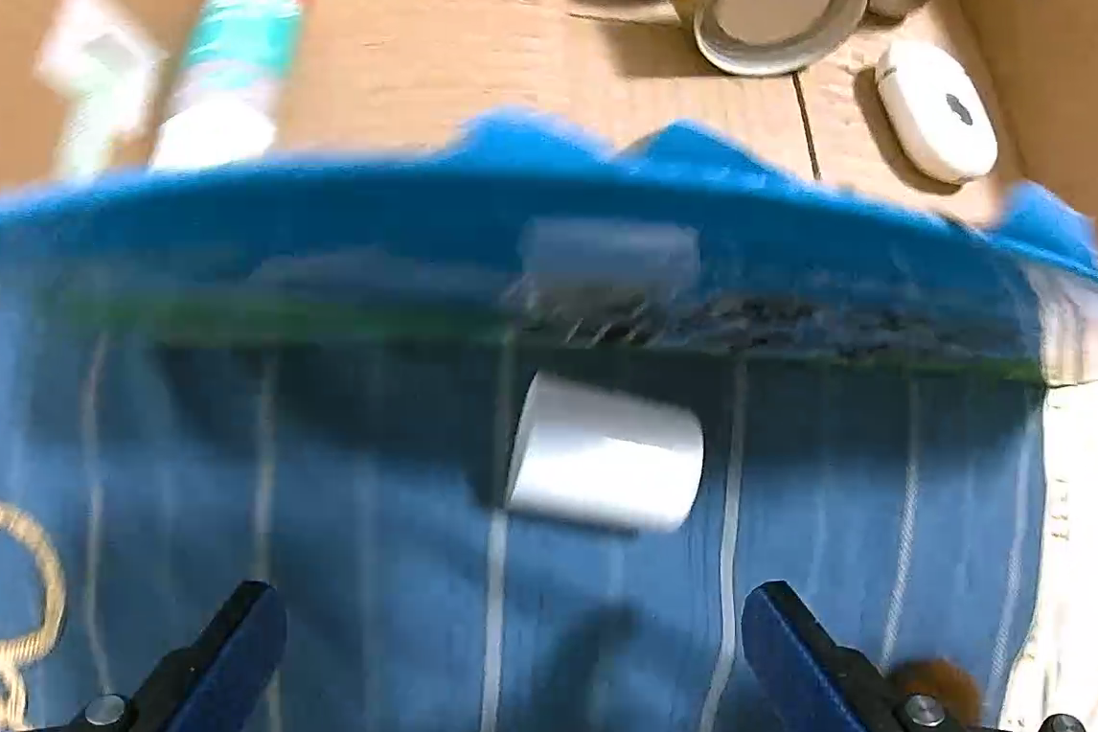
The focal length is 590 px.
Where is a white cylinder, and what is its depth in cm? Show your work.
Location: (604, 467)
Edges: (514, 440), (701, 475)
Apparent span = √((701 - 514)² + (475 - 440)²) = 190 px
Real span ≈ 4.5 cm
Distance = focal length · real span / apparent span = 590 · 4.5 / 190 = 14.0 cm
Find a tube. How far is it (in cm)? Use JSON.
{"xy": [235, 45], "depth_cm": 13.0}
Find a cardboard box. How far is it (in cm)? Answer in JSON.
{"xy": [508, 45], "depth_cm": 16.0}
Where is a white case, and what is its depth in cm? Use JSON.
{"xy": [939, 112], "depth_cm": 13.9}
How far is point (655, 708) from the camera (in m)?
0.15
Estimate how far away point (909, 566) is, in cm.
15.6
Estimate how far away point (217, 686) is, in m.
0.08
